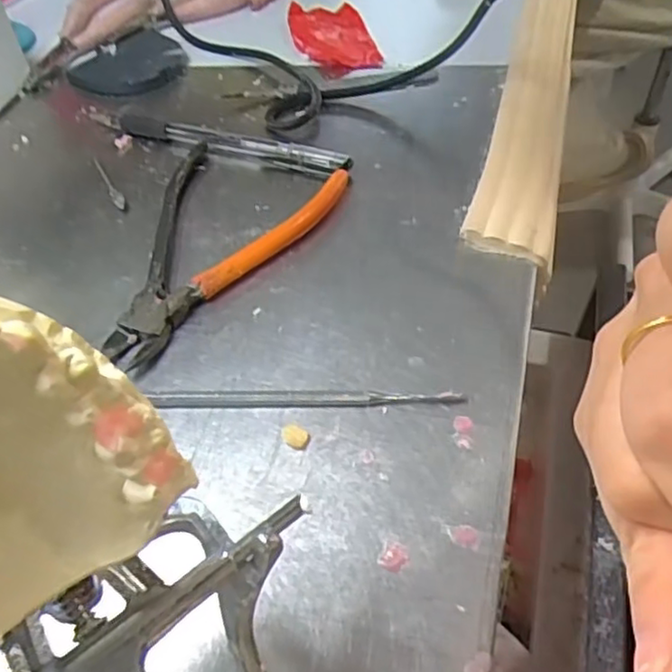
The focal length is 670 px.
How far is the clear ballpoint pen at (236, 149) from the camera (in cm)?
37.2
